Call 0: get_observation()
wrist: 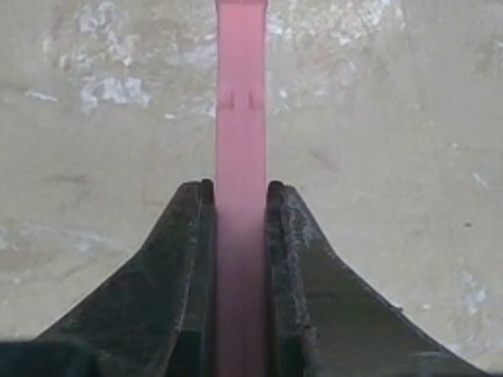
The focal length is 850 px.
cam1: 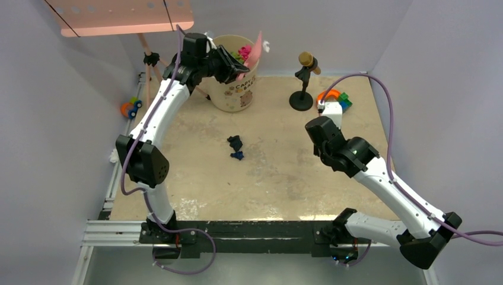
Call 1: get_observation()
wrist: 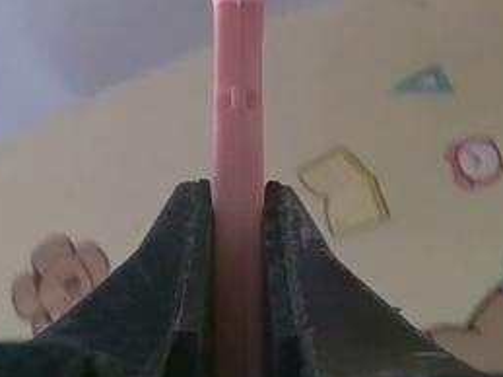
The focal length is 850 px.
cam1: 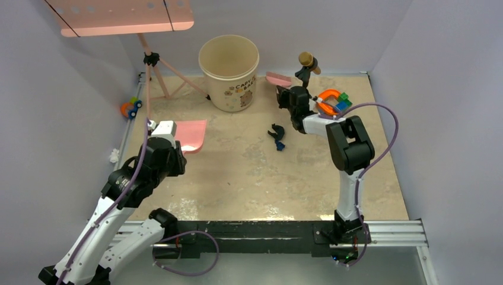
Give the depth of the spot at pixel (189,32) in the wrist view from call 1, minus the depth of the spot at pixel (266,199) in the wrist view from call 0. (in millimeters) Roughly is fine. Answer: 280
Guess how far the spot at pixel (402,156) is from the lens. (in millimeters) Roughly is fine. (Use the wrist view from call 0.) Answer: 379
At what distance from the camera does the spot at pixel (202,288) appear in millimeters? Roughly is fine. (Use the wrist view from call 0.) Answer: 106
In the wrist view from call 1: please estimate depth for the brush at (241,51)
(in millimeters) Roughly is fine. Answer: 138
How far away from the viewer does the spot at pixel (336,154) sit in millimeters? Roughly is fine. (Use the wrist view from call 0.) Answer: 374
